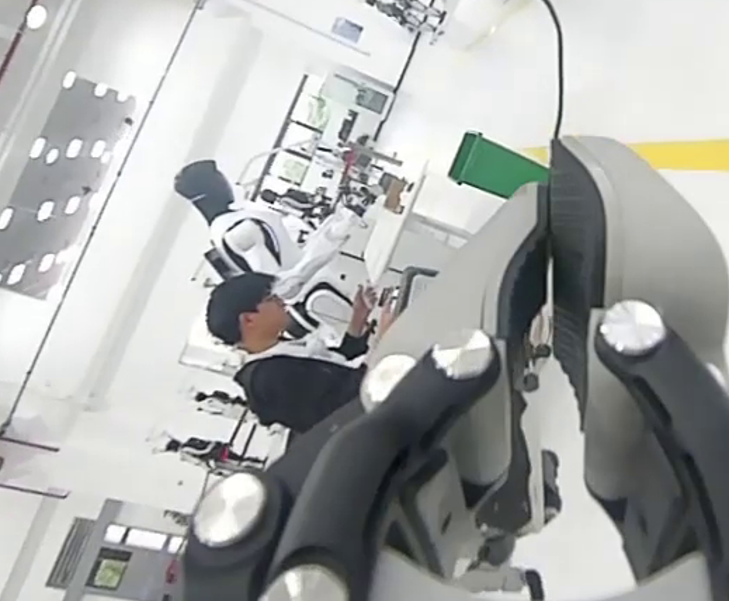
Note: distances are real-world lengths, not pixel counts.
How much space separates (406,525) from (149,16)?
786.9 cm

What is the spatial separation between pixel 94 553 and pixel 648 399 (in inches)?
306.70

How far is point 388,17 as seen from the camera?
6.382 m

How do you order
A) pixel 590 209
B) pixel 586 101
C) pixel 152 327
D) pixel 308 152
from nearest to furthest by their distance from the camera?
1. pixel 590 209
2. pixel 586 101
3. pixel 308 152
4. pixel 152 327

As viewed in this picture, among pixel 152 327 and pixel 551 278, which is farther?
pixel 152 327

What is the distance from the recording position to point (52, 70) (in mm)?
7086

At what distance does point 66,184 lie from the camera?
7369 mm

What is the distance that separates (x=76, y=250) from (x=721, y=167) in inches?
277.16

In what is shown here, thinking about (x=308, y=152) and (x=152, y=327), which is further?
(x=152, y=327)

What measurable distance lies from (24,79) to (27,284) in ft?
6.705

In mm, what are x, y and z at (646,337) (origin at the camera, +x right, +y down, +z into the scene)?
(37, 5, 78)

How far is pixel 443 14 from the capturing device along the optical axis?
19.293 ft

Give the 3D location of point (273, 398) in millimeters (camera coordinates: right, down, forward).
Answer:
(-248, 281, 2221)

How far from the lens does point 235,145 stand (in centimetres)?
713.9

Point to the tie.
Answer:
[561,61]

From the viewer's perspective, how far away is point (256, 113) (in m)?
7.067

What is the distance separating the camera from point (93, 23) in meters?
7.037

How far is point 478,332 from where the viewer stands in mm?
90
